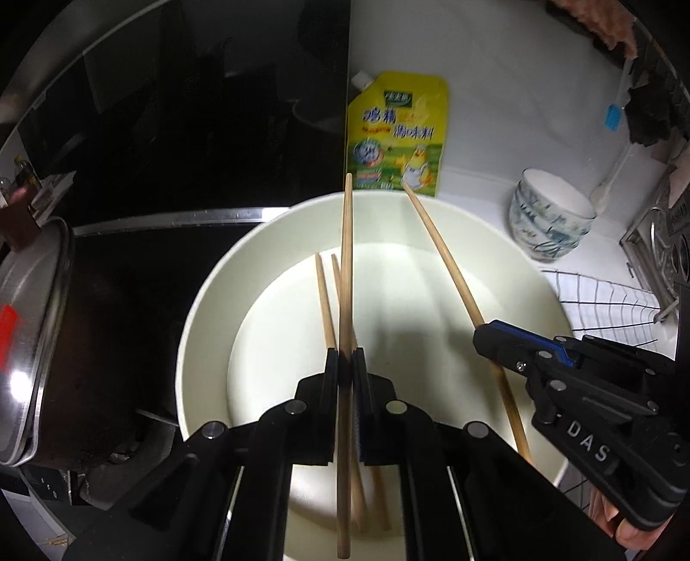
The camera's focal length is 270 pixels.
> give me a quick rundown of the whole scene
A black gripper holds a wooden chopstick over a large pale basin, with more chopsticks resting in the basin and another held by a second black gripper on the right. Behind it are a yellow seasoning pouch and some stacked patterned bowls. A metal pot lid is on the left.
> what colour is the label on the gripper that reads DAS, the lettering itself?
White or light grey
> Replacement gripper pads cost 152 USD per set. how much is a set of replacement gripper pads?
A set of replacement gripper pads costs 152 USD.
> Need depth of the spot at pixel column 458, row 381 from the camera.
19 cm
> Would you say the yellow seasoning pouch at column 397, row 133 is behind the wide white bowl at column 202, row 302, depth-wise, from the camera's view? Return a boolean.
True
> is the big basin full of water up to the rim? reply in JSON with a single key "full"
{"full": false}
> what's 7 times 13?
91
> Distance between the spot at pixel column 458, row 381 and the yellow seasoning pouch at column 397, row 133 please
28 cm
